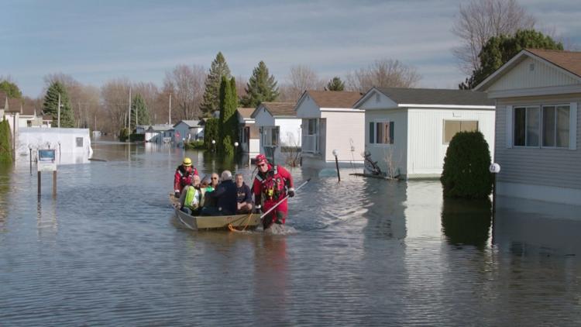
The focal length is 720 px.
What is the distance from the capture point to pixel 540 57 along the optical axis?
66.1ft

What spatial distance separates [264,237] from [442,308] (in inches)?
244

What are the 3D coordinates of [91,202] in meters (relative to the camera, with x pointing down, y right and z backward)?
(1.16, -5.89, -21.39)

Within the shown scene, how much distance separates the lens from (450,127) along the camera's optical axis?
102ft

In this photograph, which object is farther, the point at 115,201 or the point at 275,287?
the point at 115,201

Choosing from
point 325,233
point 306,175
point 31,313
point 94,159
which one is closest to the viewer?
point 31,313

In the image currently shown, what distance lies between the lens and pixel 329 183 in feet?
94.6

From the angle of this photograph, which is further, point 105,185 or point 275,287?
point 105,185

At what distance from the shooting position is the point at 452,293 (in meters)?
9.70

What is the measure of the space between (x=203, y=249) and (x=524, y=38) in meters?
41.5

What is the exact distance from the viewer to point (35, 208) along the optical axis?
19.6 metres

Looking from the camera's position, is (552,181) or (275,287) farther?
(552,181)

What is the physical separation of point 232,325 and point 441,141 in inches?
951

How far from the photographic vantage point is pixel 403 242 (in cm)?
1407

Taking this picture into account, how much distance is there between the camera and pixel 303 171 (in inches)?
1492

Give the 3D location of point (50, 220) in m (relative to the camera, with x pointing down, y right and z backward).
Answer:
(1.35, -5.69, -17.19)

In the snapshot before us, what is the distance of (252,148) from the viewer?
2502 inches

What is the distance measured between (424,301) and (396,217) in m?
9.04

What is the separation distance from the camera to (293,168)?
41.3 meters

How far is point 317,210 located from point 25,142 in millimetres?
39956

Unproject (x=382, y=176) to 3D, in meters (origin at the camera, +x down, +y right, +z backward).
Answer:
(0.56, 4.03, -31.81)

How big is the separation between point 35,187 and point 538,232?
58.7 ft

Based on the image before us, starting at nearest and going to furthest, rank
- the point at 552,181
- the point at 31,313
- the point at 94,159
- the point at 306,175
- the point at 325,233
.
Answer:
1. the point at 31,313
2. the point at 325,233
3. the point at 552,181
4. the point at 306,175
5. the point at 94,159
